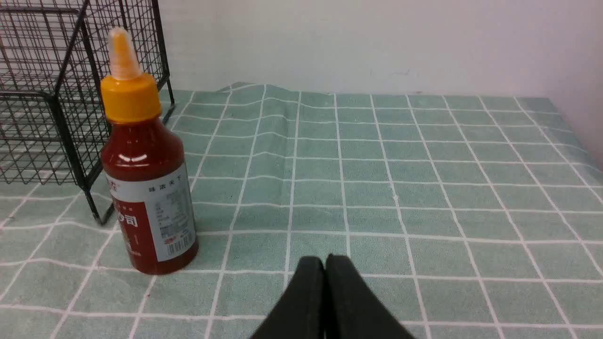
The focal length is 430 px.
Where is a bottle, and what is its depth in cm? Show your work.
Position in the image: (143, 149)
Edge pixels: (101, 161), (179, 139)
Size in the image = sqrt((179 - 101)^2 + (161 - 139)^2) = 81 px
Actual size: about 4.9 cm
Depth = focal length * actual size / size in the image = 430 * 4.9 / 81 = 26.0 cm
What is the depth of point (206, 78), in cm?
58.6
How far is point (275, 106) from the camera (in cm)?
54.1
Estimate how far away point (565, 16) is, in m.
0.532
